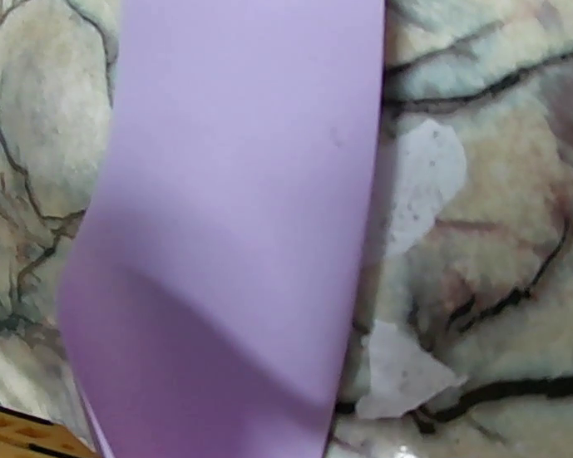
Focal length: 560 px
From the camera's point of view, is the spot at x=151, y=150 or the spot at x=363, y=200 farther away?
spot at x=151, y=150
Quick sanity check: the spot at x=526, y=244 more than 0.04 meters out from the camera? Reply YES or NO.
YES.
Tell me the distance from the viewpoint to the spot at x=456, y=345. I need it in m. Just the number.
0.099
